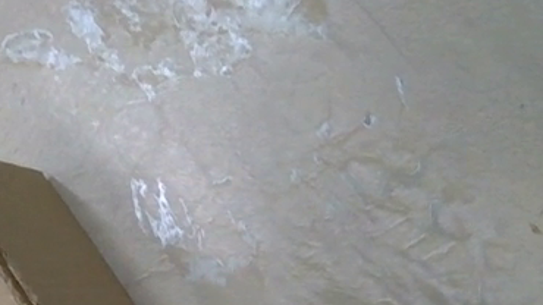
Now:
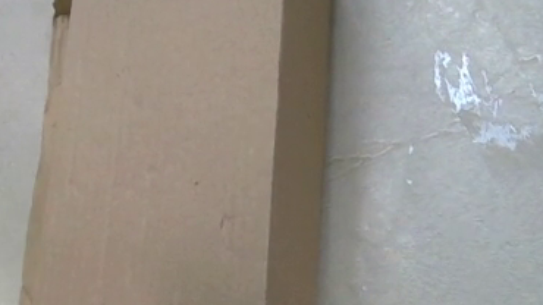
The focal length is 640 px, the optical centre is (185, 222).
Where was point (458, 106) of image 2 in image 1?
[163, 240]
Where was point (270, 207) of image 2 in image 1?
out of view
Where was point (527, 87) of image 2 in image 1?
[225, 214]
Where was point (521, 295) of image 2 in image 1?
out of view
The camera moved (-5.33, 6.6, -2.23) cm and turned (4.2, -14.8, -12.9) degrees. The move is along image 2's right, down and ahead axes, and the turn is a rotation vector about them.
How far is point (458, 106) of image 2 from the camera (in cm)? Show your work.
In image 1: (163, 240)
Lens distortion: small
Without the rotation = (163, 240) rotated by (-4.2, 14.8, 12.9) degrees = (321, 301)
Parallax in y = 301 - 106 = 195 px
Pixels from centre = 301 - 222 = 79 px
Depth = (focal length × move down - pixels from centre × move ahead) / parallax = (640 × 6.6 - 79 × (-2.23)) / 195 = (4224 - (-176.17)) / 195 = 4400.17 / 195 = 22.6 cm
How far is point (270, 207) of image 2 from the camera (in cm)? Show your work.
In image 1: out of view, so can't triangulate
Estimated depth ≈ 19.2 cm
